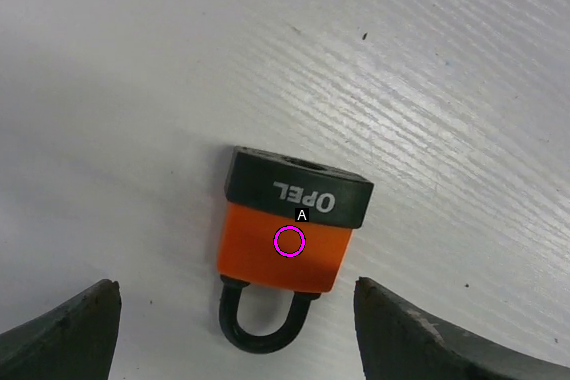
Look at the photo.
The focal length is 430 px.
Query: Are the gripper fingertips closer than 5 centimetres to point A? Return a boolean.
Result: true
